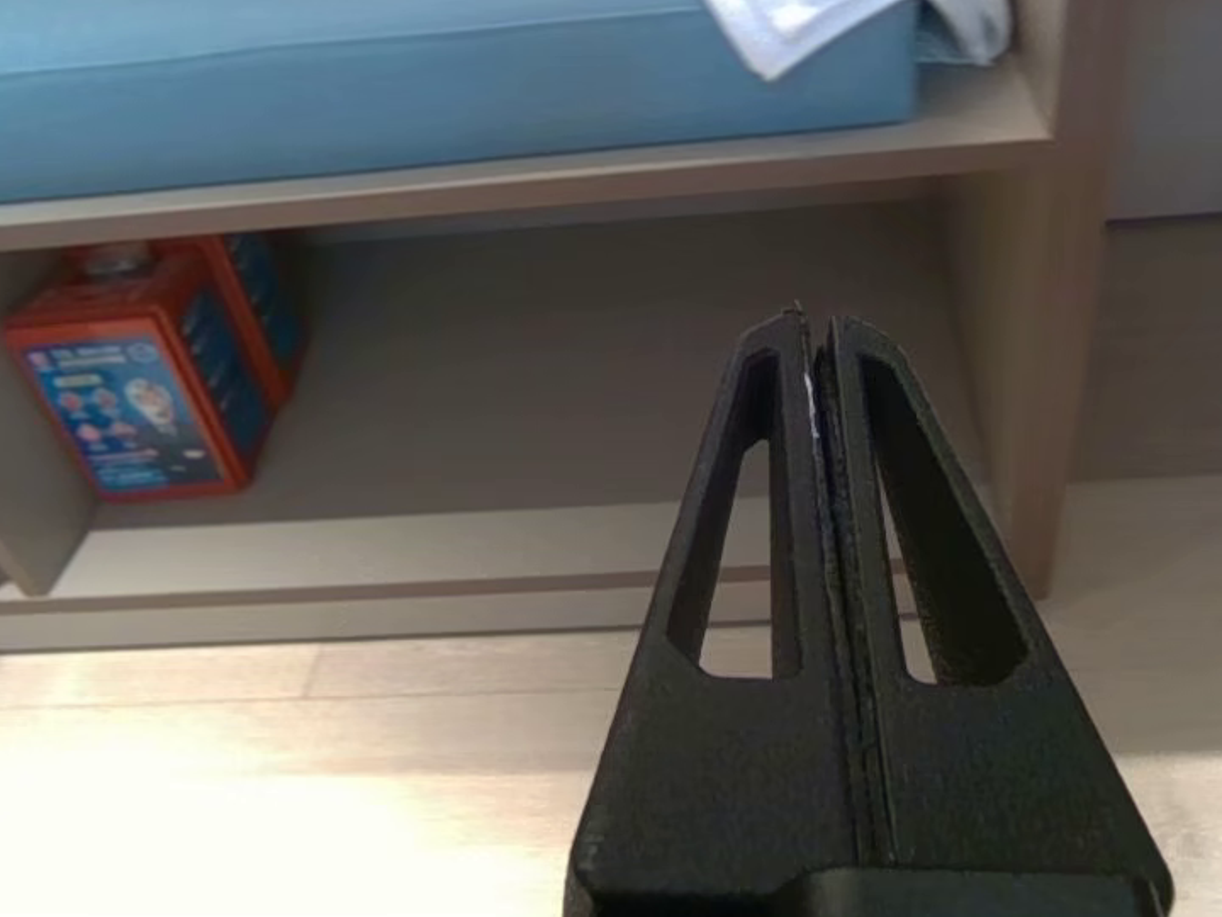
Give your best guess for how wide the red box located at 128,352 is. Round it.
~16 centimetres
